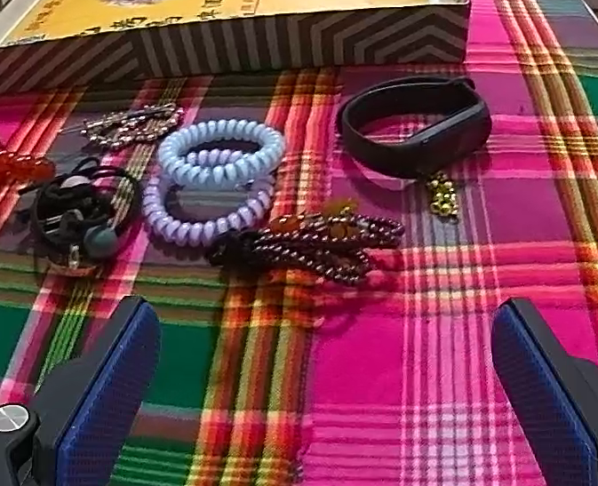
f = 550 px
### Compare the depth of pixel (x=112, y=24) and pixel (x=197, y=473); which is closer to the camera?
pixel (x=197, y=473)

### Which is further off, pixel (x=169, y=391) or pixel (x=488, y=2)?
pixel (x=488, y=2)

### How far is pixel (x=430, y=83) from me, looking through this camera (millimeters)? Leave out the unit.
238

